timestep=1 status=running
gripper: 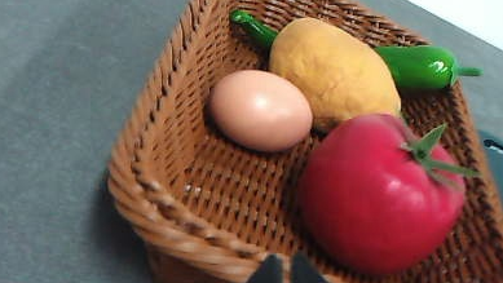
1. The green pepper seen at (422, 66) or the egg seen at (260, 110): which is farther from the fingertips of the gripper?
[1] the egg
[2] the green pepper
2
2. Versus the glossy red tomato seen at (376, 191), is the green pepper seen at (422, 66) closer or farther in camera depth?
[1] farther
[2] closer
1
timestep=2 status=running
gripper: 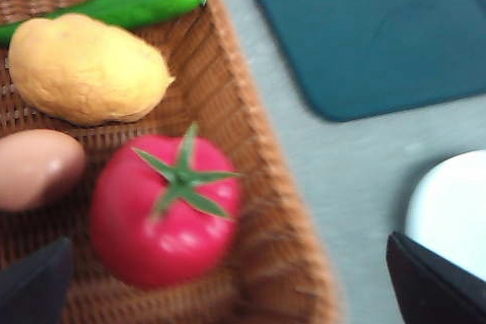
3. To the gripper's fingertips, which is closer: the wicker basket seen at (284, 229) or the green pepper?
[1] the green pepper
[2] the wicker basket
2
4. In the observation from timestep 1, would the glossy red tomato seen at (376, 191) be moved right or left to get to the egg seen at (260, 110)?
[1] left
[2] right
1
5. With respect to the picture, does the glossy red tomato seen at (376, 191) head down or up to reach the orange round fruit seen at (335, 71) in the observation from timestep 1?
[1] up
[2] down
1
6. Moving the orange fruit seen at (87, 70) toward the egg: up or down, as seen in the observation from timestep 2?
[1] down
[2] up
1
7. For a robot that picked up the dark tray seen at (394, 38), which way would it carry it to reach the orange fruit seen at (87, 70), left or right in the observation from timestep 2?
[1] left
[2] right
1
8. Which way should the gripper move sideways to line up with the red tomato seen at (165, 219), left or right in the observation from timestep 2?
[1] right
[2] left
2
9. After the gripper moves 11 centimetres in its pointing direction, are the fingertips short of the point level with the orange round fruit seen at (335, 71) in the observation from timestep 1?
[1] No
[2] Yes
2
